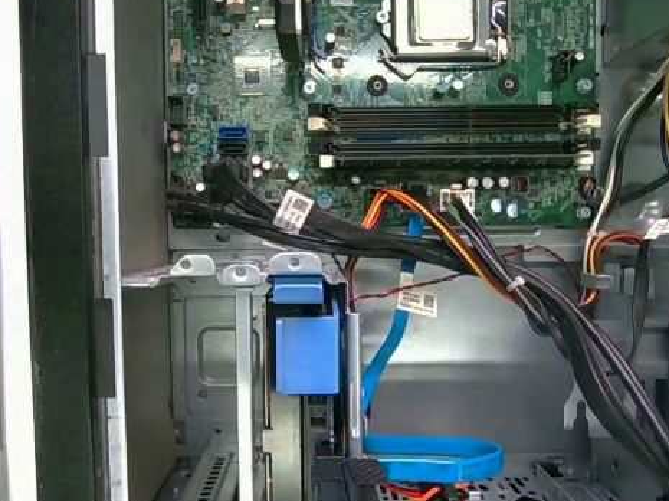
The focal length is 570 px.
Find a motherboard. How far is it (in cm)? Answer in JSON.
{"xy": [357, 52], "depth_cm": 32.6}
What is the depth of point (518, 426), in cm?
35.4
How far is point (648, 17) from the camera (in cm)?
29.0
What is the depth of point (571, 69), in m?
0.325
